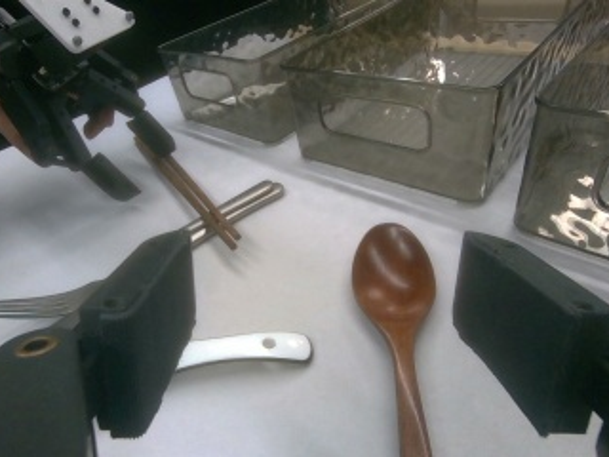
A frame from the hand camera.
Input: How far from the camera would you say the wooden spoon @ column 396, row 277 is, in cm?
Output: ~20.7 cm.
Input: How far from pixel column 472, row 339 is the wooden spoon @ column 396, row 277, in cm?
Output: ~10.9 cm.
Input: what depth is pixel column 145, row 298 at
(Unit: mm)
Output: ~68 mm.
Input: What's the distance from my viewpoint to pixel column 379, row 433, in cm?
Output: ~16.8 cm.
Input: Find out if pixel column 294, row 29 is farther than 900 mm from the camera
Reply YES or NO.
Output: NO.
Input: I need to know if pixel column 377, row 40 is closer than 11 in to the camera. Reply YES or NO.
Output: NO.
